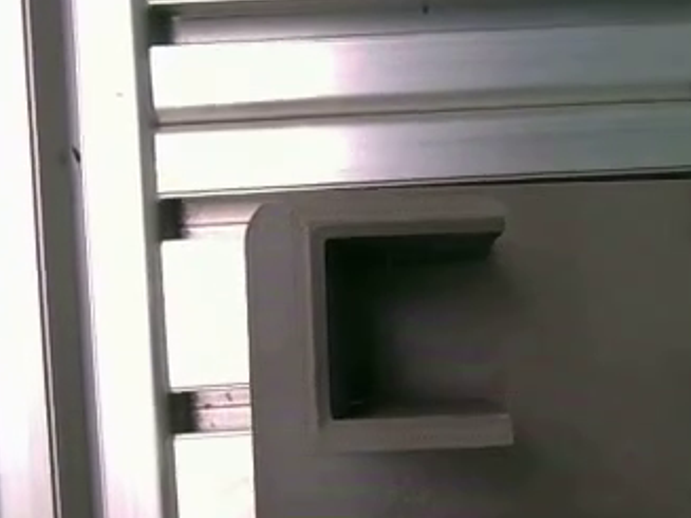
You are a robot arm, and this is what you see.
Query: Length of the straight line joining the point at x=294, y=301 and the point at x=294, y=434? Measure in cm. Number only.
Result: 2.7
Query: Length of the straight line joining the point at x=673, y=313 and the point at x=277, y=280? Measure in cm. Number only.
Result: 8.0
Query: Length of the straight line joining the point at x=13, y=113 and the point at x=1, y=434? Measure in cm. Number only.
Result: 6.5
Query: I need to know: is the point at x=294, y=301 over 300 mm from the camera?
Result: no
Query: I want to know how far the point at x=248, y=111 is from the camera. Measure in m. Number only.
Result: 0.181
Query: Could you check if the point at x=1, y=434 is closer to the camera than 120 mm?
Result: no
